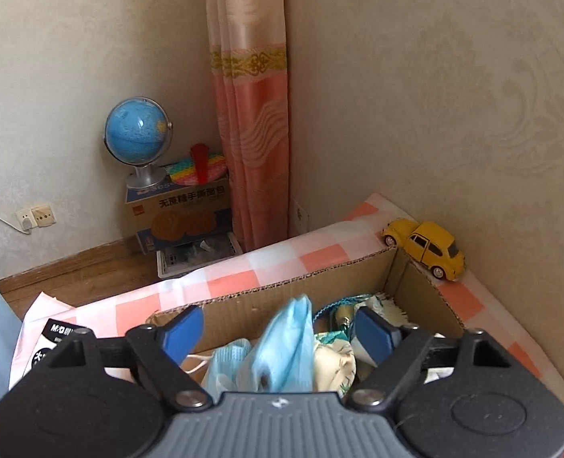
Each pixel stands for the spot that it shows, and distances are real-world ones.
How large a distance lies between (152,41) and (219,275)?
86.1 cm

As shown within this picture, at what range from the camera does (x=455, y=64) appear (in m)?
0.264

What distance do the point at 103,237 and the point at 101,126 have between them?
1.492 feet

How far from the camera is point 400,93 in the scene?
1.202ft

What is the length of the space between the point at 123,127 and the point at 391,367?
0.866 m

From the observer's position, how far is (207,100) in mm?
957

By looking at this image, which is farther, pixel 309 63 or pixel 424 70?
pixel 309 63

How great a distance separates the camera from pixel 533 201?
22.5cm

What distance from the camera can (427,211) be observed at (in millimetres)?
385

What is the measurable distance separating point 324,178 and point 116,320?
500mm

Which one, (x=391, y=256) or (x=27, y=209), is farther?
(x=27, y=209)

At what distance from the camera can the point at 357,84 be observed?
17.52 inches

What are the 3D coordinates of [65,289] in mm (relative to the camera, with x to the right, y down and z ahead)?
(-880, 239, 965)

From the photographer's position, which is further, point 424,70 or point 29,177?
point 29,177

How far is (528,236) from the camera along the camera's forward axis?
23.8cm

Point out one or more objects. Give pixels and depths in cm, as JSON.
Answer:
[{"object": "yellow toy car", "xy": [427, 249], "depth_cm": 32.1}, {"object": "light blue face mask", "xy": [291, 344], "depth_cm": 17.1}, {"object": "globe", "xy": [139, 135], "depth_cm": 74.8}, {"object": "open cardboard box", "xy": [284, 287], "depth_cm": 23.5}]

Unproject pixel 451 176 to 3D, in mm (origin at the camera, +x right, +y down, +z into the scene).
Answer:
(212, -68, 329)

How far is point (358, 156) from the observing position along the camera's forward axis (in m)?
0.506
